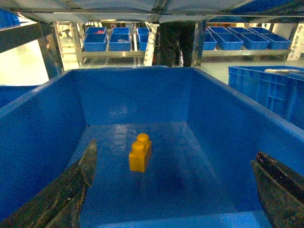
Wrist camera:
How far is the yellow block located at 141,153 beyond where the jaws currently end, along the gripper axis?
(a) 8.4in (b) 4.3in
(a)
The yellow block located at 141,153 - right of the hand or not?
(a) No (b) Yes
(a)
